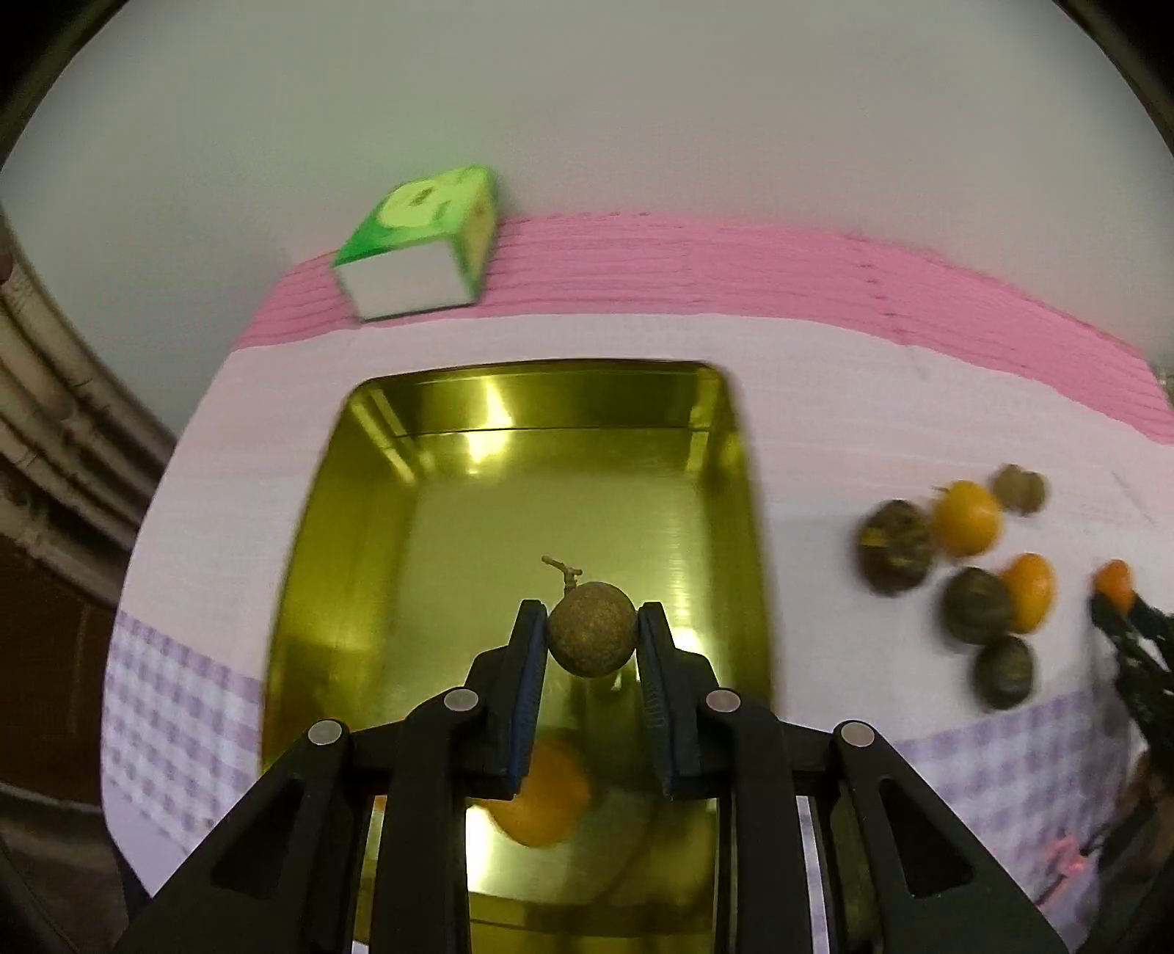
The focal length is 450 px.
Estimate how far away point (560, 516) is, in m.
0.203
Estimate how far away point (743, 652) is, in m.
0.155
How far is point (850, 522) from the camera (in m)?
0.192
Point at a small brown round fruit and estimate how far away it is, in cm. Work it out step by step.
Pixel: (593, 621)
Endpoints: (589, 582), (595, 676)
Span in pixels = √((595 - 589)² + (676 - 582)²) = 94 px
Actual span ≈ 2.5 cm
Depth = focal length · actual span / span in pixels = 450 · 2.5 / 94 = 12.0 cm
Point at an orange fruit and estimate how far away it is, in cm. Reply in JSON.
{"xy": [968, 518], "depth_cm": 15.7}
